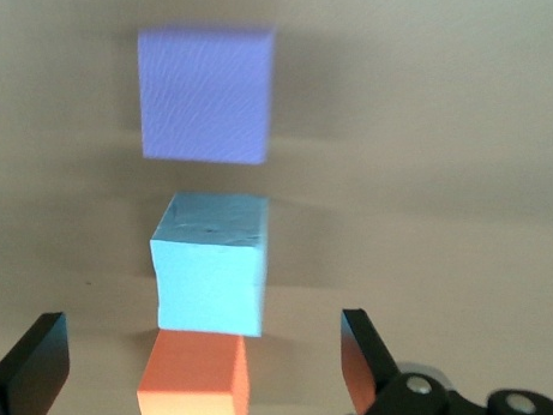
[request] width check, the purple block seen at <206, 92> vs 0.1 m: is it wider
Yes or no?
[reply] no
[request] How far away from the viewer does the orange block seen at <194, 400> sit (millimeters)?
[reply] 286 mm
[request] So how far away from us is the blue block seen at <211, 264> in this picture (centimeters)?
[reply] 24.4 cm
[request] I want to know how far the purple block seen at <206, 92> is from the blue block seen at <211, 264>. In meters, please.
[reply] 0.092 m
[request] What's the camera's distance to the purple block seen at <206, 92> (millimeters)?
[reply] 214 mm
